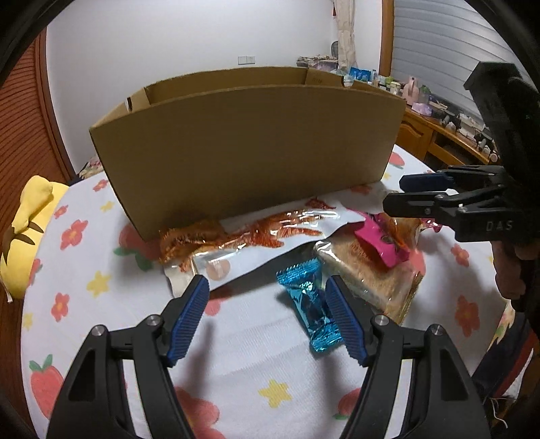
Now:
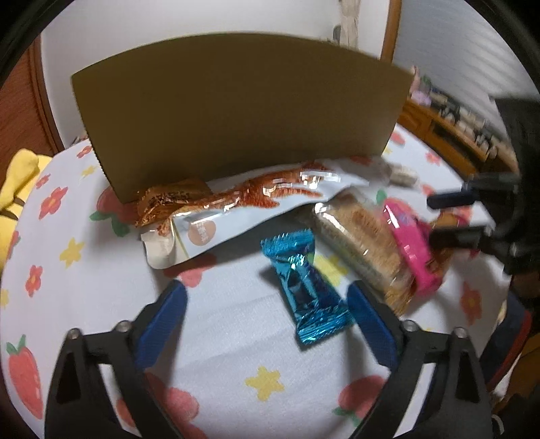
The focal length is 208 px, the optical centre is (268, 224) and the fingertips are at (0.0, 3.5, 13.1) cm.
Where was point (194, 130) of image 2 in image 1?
[207, 178]
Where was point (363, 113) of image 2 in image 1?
[359, 146]
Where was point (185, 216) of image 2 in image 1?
[203, 256]
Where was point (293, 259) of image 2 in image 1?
[304, 286]
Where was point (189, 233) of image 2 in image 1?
[207, 270]
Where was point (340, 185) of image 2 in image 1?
[338, 224]
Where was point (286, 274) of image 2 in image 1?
[299, 298]
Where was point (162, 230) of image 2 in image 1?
[183, 267]
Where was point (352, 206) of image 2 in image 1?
[348, 240]
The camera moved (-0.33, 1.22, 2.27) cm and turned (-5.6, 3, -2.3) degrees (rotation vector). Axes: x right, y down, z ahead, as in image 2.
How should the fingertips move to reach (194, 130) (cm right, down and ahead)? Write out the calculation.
In image 1: (207, 178)
Lens distortion: too large to triangulate
Depth by eye ~ 13.0 cm
Right of the camera ~ -5.2 cm
Down from the camera ~ -6.6 cm
From the fingertips = (right, down, depth) - fingertips = (-5.2, -6.6, 13.0) - (0.0, 3.5, 13.1) = (-5.2, -10.1, -0.1) cm
Is that point where the fingertips would close? no
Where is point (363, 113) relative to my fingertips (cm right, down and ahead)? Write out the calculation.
In image 1: (359, 146)
Lens distortion: too large to triangulate
Depth by eye ~ 16.8 cm
Right of the camera ~ 9.4 cm
Down from the camera ~ -10.9 cm
From the fingertips = (right, down, depth) - fingertips = (9.4, -10.9, 16.8) - (0.0, 3.5, 13.1) = (9.4, -14.4, 3.7) cm
Is that point where the fingertips would close? no
